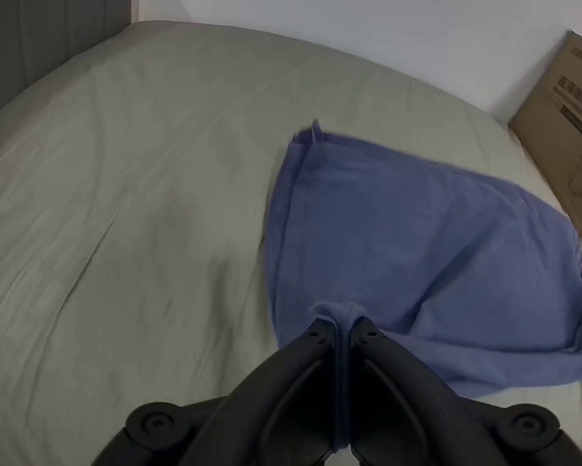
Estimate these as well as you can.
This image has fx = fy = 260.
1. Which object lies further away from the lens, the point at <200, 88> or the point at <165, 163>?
the point at <200, 88>
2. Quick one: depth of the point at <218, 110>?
around 35.5 centimeters
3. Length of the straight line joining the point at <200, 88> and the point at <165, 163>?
around 19.3 centimeters
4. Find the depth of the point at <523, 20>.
around 40.1 centimeters
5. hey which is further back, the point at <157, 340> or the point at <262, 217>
the point at <262, 217>
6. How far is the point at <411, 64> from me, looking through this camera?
around 67.2 centimeters
